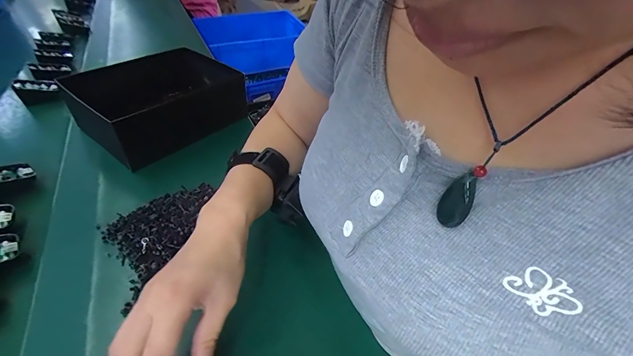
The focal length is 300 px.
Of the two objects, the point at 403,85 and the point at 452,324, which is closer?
the point at 452,324

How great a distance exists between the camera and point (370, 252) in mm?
201

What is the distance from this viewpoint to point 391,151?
200mm

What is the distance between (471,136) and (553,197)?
47 mm

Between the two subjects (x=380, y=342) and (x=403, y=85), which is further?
(x=380, y=342)

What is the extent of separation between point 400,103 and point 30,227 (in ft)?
1.451

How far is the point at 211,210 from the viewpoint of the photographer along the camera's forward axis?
27.1 centimetres

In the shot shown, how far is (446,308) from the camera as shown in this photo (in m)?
0.166

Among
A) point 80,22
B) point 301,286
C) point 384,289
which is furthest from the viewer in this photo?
point 80,22

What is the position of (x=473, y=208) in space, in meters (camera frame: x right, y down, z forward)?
(0.082, 0.016, 0.158)

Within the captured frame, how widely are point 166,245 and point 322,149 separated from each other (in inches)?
8.59

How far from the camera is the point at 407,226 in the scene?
186 millimetres

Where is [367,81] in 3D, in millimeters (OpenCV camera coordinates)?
(36, -67, 210)

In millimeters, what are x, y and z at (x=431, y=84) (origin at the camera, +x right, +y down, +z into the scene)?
(69, -56, 180)

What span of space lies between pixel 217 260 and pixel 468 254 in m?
0.174

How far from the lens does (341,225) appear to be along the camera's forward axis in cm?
21.9

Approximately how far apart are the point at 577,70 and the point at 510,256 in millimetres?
87

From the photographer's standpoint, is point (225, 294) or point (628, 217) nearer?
point (628, 217)

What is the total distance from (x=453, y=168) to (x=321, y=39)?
0.176 meters

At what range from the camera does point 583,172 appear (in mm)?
122

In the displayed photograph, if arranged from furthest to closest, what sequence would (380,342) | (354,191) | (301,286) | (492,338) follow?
(301,286) > (380,342) > (354,191) > (492,338)

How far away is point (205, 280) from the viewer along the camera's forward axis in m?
0.221

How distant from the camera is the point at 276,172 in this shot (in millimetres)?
332
